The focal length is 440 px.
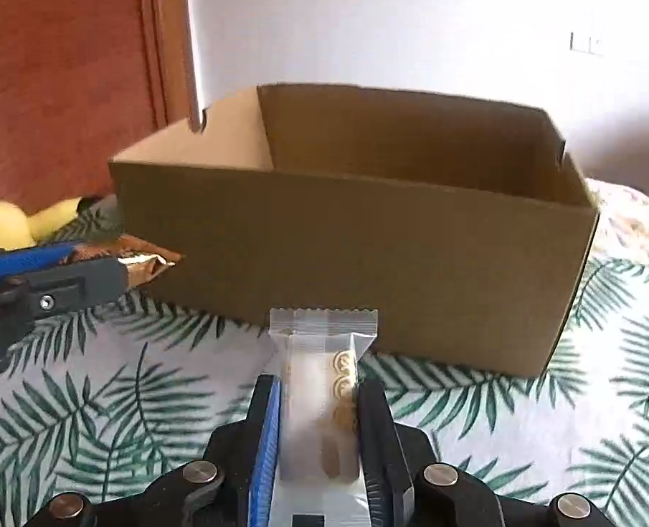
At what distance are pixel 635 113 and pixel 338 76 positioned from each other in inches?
56.70

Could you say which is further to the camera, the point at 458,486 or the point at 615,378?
the point at 615,378

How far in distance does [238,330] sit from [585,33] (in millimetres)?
1988

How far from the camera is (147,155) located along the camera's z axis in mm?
309

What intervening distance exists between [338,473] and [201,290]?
0.753 feet

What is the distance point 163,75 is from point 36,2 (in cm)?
52.6

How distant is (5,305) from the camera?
110 millimetres

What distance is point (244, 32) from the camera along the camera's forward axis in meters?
2.005

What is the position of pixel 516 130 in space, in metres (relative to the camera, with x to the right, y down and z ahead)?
(0.185, -0.129, 0.385)

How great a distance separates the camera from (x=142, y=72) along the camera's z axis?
1.133 metres

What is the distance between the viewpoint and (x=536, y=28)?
156.6 centimetres

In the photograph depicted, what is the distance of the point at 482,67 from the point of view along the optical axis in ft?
5.746

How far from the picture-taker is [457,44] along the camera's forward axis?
1.733 metres

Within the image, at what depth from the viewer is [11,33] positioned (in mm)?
682

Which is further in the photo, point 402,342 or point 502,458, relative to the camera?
point 402,342

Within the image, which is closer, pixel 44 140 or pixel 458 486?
pixel 458 486

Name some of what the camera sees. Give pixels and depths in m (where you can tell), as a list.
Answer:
- clear white snack packet (322, 409)
- wooden headboard (6, 15): 0.652 m
- open cardboard box (365, 259): 0.246 m
- brown wrapper (146, 262): 0.180 m

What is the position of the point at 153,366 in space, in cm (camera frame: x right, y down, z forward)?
(-11.5, 6.9, 27.8)
